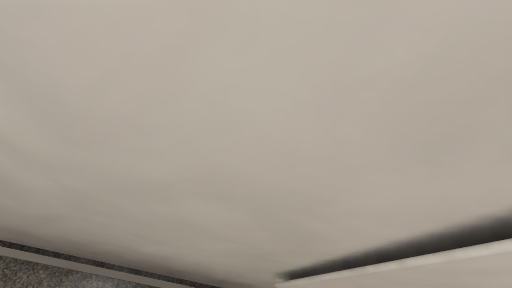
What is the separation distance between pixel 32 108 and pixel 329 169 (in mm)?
411

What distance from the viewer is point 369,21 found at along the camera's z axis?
0.519 feet

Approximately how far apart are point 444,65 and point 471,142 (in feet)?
0.370

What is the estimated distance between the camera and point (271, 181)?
352 millimetres

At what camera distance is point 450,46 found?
0.163 m

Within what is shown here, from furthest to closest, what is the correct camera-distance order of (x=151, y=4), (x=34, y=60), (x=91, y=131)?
(x=91, y=131), (x=34, y=60), (x=151, y=4)

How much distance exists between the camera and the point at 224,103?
0.239 meters

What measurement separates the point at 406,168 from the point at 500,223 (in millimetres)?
230

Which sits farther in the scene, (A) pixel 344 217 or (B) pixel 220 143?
(A) pixel 344 217

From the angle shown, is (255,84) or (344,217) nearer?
(255,84)

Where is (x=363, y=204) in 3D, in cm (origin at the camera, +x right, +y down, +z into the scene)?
(17.9, 10.1, 36.6)

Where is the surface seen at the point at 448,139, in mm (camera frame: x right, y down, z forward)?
(203, -5, 232)

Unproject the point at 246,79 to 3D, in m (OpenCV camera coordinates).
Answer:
(-0.009, -0.062, 0.211)

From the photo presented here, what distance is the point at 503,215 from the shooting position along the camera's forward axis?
0.329 metres

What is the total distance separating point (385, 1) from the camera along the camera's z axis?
0.485ft

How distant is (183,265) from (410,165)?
3.906 ft

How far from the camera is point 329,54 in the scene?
0.181 m

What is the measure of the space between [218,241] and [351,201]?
1.518 ft

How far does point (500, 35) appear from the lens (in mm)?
153

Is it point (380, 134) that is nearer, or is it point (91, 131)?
point (380, 134)

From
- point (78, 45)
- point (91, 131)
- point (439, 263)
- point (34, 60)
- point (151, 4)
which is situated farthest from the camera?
point (439, 263)

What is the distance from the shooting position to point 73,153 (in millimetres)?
376

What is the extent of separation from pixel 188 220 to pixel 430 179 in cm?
50.9
